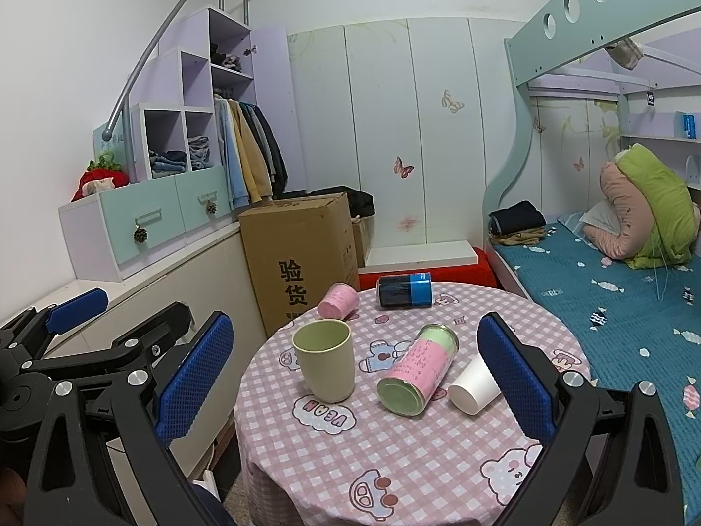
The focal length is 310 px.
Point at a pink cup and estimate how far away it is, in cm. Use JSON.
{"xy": [341, 299], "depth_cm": 58.5}
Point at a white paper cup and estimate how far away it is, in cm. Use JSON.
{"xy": [475, 388], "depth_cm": 30.1}
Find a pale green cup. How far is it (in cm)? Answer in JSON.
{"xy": [329, 359], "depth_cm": 34.7}
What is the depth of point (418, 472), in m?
0.246
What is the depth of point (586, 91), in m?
1.413
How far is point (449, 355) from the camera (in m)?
0.379
